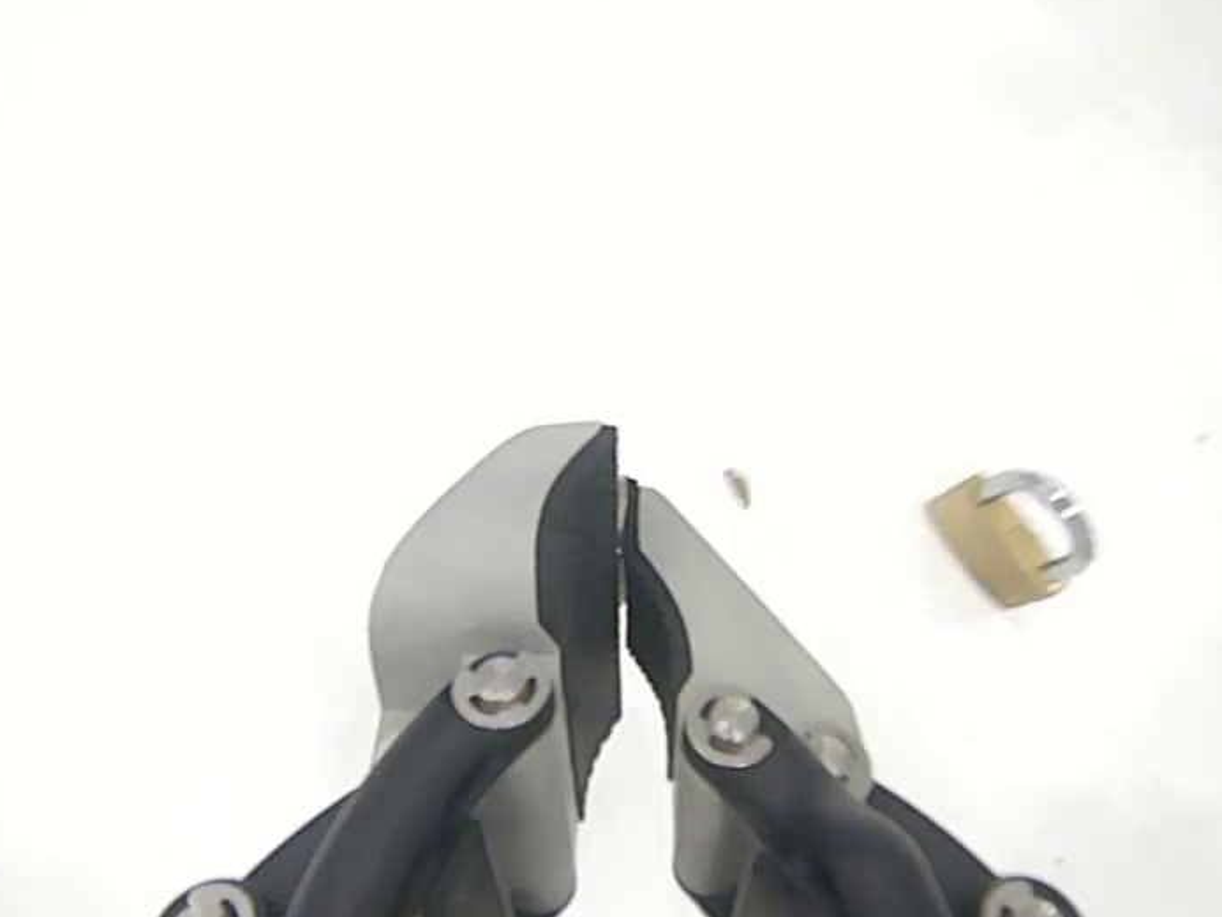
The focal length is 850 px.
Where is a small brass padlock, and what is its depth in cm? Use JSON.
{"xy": [1009, 538], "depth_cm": 26.2}
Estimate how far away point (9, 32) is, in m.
0.31
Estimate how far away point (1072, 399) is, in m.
0.31
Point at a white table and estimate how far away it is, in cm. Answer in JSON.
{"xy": [318, 97], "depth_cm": 31.3}
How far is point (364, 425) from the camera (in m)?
0.28
